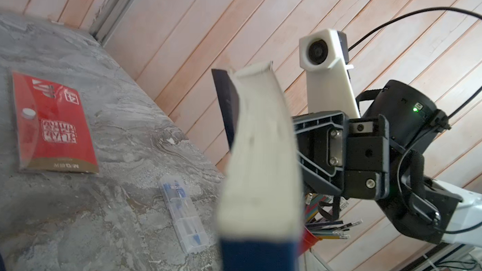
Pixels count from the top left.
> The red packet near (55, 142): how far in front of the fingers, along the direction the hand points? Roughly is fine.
20 centimeters
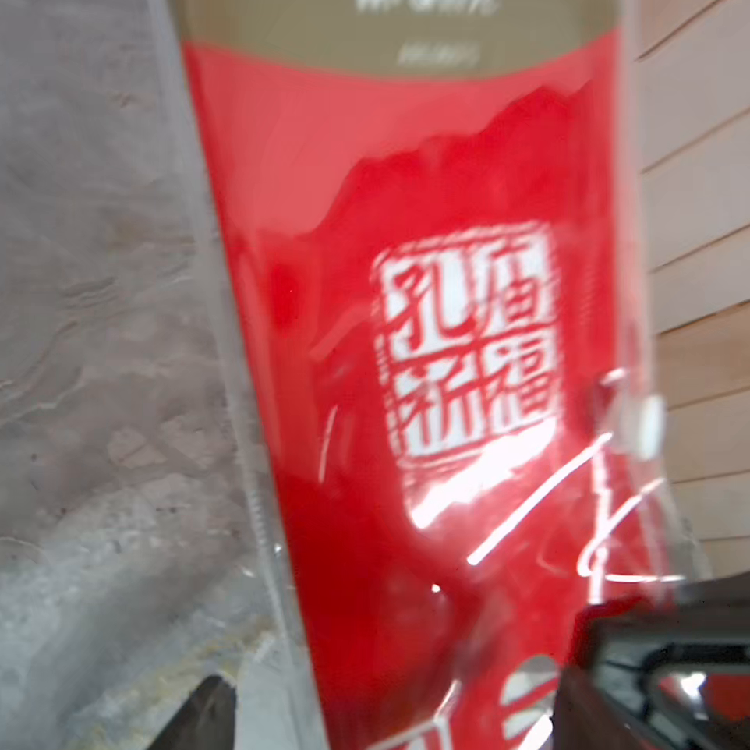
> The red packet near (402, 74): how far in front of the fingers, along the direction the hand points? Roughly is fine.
4 centimeters
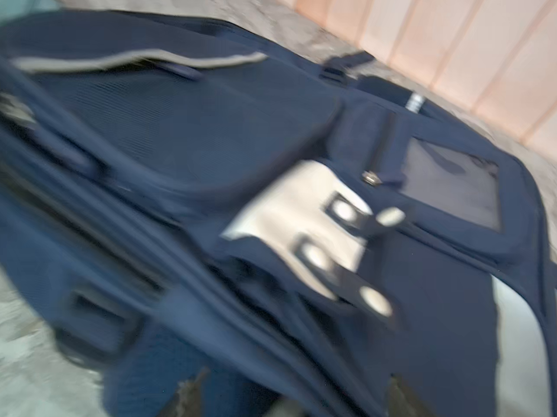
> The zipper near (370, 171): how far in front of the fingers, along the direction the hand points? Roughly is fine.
18 centimeters
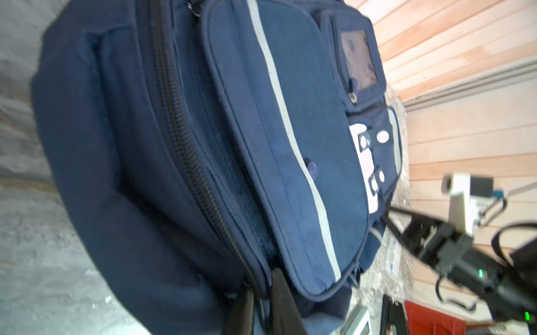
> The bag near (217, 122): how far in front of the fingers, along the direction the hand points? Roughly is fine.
4 centimeters
